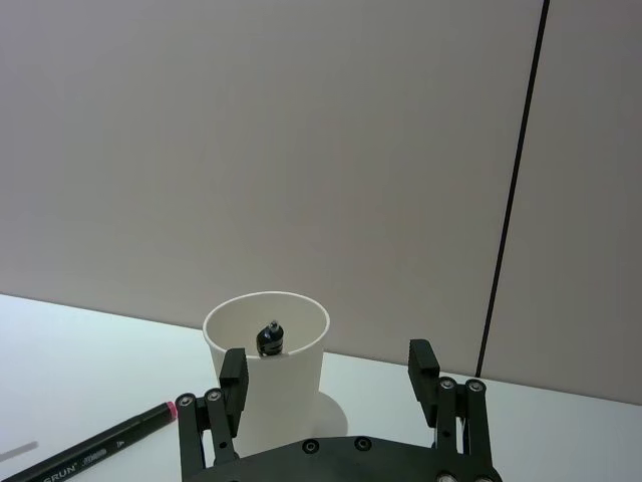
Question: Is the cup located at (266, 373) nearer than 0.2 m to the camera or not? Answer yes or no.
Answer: no

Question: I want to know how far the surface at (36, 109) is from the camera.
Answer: 421 mm

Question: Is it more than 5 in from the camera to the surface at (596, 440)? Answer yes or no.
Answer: yes

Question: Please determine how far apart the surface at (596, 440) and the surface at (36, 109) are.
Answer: 618 mm

